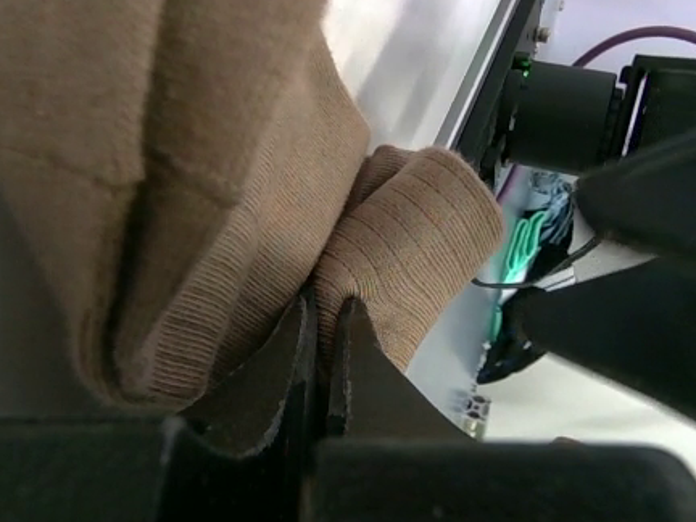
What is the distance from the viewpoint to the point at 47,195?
6.9 cm

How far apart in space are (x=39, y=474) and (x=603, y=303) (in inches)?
7.23

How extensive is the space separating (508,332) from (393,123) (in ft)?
2.078

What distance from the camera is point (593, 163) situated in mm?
351

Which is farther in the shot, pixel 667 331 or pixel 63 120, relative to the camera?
pixel 667 331

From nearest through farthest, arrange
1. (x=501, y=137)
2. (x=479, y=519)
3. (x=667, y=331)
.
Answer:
(x=479, y=519)
(x=667, y=331)
(x=501, y=137)

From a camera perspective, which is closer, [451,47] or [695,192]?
[695,192]

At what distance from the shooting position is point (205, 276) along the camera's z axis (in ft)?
0.351

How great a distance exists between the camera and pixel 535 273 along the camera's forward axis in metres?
0.779

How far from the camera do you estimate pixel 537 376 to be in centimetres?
84.6

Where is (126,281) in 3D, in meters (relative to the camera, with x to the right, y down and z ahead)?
(-0.028, 0.003, 0.082)

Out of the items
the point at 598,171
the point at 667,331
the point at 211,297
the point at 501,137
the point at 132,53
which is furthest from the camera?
the point at 501,137

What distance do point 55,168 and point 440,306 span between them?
10.8 centimetres

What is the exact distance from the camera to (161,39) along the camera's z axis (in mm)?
70

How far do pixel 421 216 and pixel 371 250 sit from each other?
0.015 m

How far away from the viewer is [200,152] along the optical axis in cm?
7.6

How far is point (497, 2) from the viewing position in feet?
1.109

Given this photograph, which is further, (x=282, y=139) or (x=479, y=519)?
(x=282, y=139)

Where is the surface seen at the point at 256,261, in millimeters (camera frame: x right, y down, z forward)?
(-18, 0, 124)

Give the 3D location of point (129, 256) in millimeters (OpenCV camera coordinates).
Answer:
(-28, -1, 80)

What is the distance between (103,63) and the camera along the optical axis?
6.3 centimetres

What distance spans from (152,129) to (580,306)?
15.3 centimetres

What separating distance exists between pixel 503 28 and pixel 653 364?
24.6 cm
